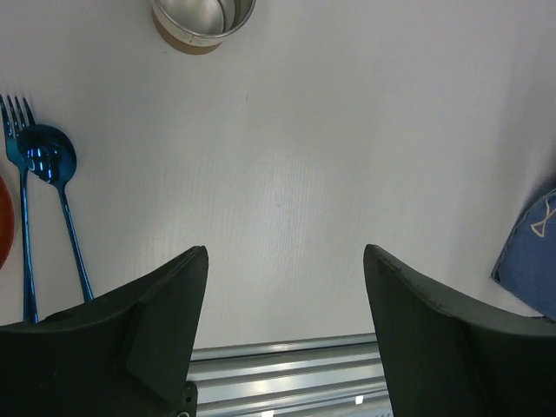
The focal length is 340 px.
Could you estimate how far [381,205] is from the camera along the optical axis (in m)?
0.425

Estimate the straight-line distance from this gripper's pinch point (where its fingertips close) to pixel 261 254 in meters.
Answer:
0.235

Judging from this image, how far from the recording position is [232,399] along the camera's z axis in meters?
0.399

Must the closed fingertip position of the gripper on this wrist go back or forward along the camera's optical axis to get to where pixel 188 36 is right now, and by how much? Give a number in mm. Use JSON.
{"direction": "forward", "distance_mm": 105}

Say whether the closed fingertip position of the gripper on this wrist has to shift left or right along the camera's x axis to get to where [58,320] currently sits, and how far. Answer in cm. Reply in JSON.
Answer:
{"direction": "left", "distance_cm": 4.7}

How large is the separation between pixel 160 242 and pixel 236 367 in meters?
0.176

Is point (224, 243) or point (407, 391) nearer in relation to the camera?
point (407, 391)

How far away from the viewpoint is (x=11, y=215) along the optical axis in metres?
0.281

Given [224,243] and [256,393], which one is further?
[256,393]

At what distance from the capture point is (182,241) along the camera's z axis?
347mm

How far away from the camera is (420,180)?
17.32 inches

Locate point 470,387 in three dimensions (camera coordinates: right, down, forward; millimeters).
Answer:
(36, 34, 64)

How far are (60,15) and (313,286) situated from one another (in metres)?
0.361

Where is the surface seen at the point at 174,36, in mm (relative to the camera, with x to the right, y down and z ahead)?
(-88, -141, 275)

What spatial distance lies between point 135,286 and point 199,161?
0.255 metres

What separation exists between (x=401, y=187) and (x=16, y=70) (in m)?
0.409

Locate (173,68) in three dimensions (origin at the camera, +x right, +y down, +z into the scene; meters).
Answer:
(-0.102, -0.131, 0.314)

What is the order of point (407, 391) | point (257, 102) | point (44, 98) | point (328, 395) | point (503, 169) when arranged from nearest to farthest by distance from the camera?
point (407, 391)
point (44, 98)
point (257, 102)
point (328, 395)
point (503, 169)

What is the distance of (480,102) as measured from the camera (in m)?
0.452

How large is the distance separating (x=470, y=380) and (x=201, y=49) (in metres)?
0.317

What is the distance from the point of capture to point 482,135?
0.465 meters

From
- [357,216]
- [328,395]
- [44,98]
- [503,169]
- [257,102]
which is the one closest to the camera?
[44,98]

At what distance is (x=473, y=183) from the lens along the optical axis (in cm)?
47.5

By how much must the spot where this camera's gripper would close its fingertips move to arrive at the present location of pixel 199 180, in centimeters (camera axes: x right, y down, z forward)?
(-8.4, -4.8, 19.2)

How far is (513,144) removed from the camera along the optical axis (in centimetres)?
49.0

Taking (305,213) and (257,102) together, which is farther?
(305,213)

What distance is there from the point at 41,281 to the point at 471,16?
0.563m
